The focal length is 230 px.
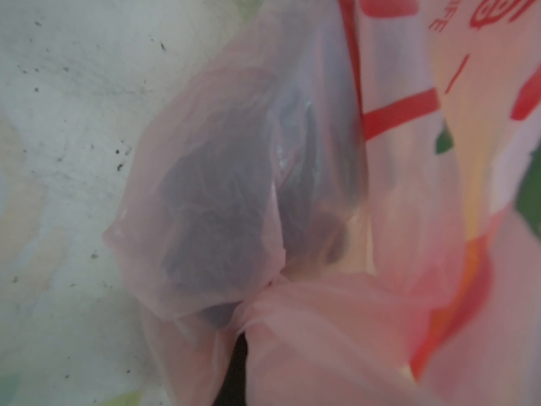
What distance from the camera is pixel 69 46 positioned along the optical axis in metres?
0.089

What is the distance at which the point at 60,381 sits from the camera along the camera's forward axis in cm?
8.8

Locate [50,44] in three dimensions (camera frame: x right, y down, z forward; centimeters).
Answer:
(-9.0, -6.0, 8.6)

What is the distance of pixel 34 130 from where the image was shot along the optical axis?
8.4cm

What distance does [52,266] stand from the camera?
87 mm

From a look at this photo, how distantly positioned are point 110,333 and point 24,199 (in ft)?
0.199

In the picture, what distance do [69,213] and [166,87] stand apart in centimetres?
6.6

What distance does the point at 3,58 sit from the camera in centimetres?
8.0

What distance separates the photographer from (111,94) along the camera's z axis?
0.095 metres

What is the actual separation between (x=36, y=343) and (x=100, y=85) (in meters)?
0.100

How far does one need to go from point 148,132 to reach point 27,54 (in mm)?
50

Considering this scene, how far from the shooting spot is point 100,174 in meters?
0.093

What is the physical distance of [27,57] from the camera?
0.272 feet

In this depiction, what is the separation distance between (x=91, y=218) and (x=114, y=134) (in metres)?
0.035

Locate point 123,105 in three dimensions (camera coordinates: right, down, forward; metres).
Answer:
(-0.066, -0.041, 0.097)

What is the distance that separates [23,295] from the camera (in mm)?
83

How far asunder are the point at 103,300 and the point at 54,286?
0.018 m

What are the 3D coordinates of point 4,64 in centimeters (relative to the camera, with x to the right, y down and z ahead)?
(-10.2, -5.0, 8.0)
